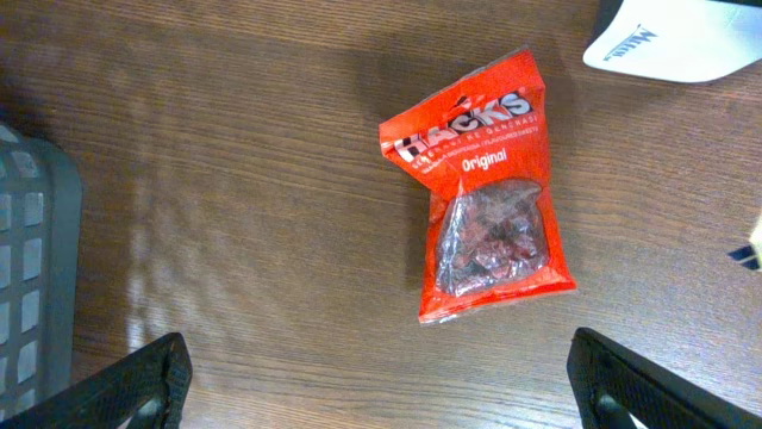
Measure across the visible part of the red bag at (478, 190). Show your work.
True span ~ 14.7 cm
Endpoints: (455, 83), (503, 301)
Span in pixels = sqrt((503 - 455)**2 + (301 - 83)**2) = 223 px
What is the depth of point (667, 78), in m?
0.256
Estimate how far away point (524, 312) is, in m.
0.287
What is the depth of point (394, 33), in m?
0.270
